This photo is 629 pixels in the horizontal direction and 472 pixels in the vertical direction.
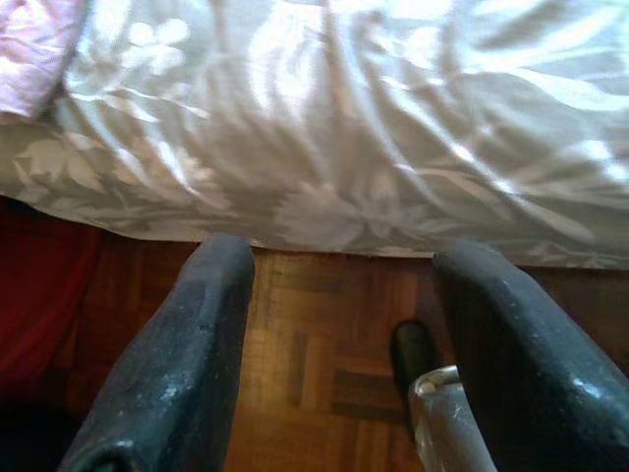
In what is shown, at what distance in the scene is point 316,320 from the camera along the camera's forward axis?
703mm

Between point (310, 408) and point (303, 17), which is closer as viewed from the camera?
point (303, 17)

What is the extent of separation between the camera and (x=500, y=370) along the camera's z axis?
6.9cm

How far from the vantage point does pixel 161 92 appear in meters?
0.303

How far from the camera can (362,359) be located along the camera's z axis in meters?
0.685

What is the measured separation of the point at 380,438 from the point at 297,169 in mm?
555

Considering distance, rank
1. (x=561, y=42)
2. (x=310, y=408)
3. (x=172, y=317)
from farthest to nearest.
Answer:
(x=310, y=408), (x=561, y=42), (x=172, y=317)

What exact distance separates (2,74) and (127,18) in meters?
0.099

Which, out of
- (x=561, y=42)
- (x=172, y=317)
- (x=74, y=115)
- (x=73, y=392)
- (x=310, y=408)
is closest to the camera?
(x=172, y=317)

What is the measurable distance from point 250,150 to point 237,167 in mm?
20

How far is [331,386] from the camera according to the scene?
69.4 centimetres

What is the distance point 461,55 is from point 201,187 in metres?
0.222

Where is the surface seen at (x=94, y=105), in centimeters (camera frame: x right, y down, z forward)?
(-17.4, -10.5, 31.1)

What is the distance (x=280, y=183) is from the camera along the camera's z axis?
317 mm

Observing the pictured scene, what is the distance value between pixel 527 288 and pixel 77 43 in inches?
14.28

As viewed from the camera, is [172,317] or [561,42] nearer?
[172,317]

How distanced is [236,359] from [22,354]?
89.3 cm

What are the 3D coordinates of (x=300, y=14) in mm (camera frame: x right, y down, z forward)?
(-11, -161, 281)

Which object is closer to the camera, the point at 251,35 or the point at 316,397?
the point at 251,35

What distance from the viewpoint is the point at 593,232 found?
1.022 feet

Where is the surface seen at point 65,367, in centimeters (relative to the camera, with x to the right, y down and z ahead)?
(-52.2, 26.9, 82.5)

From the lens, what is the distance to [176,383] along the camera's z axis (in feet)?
0.180

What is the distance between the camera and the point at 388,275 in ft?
2.237
